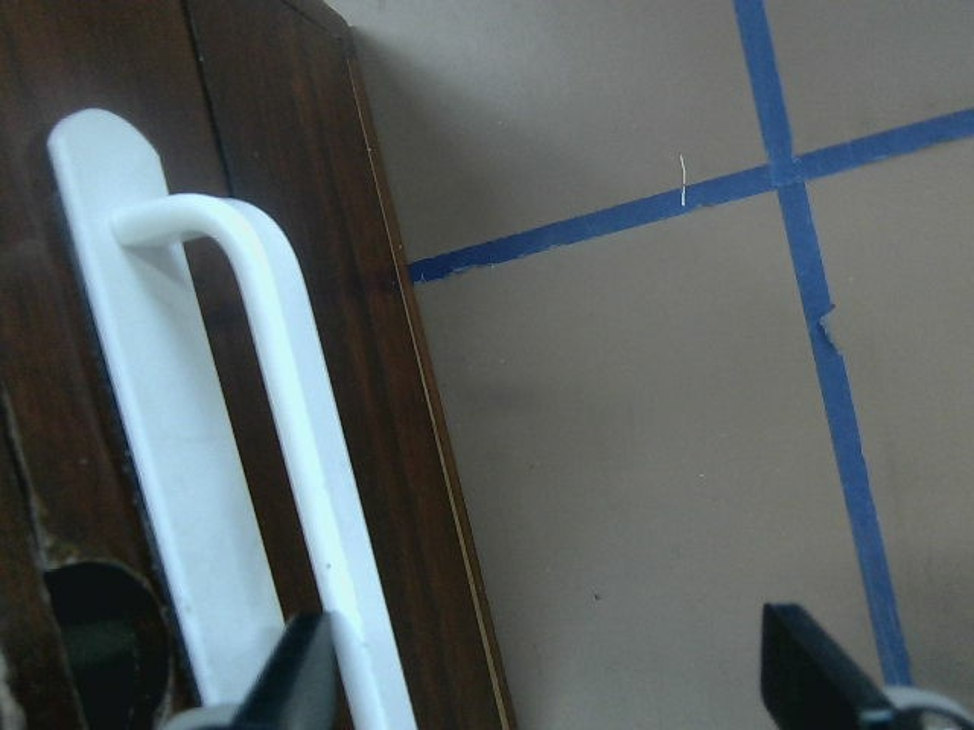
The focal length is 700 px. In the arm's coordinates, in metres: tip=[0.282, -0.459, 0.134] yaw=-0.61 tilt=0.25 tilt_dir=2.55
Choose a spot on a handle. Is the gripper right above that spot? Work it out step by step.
Handle: at (116, 196)
Going straight down, the gripper lands at: (601, 473)
Error right in the picture: about -0.080 m
Error up in the picture: about 0.095 m
Picture right, in the arm's axes = (cos(yaw), sin(yaw)) = (cos(-0.61), sin(-0.61)) = (0.820, -0.573)
Picture up, in the arm's axes = (-sin(yaw), cos(yaw)) = (0.573, 0.820)
Move = error right * picture right + error up * picture up = -0.080 * (0.820, -0.573) + 0.095 * (0.573, 0.820) = (-0.011, 0.124) m
Goal = tip + move = (0.282, -0.459) + (-0.011, 0.124) = (0.271, -0.335) m
Distance to move = sqrt((-0.011)^2 + 0.124^2) = 0.124 m
Lined up (within 0.02 m)? 0.124 >= 0.02, so no
